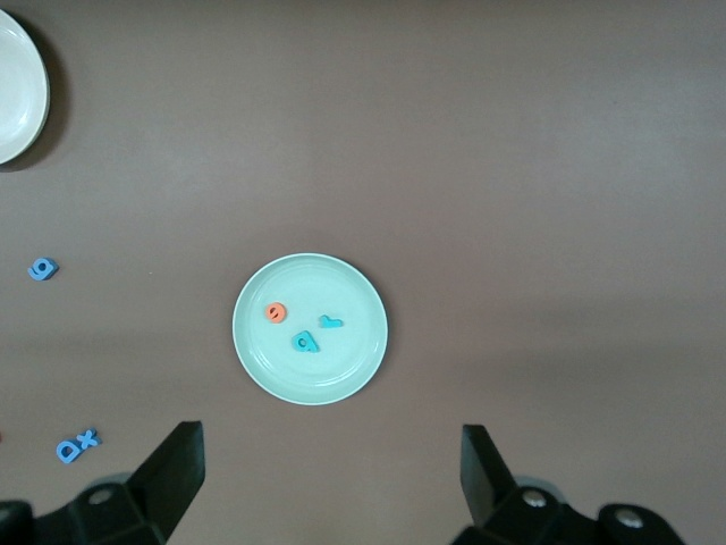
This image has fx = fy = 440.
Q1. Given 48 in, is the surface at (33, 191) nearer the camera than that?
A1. yes

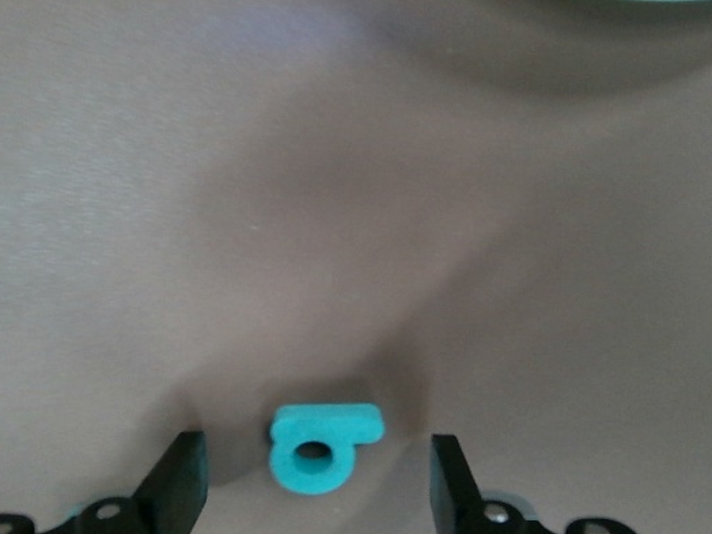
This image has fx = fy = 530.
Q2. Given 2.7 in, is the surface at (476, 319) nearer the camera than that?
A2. no

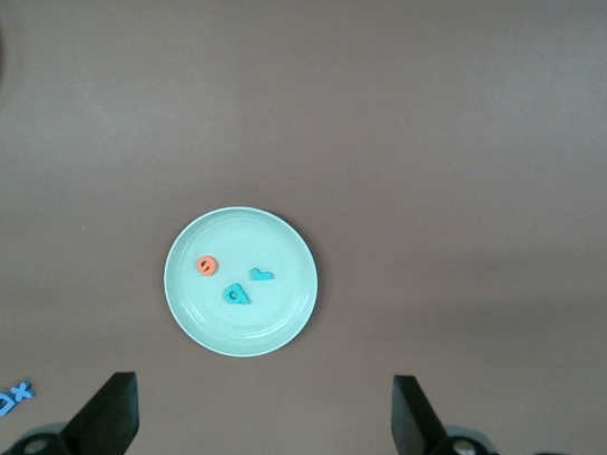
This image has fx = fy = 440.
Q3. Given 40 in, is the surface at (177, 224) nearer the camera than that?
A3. yes

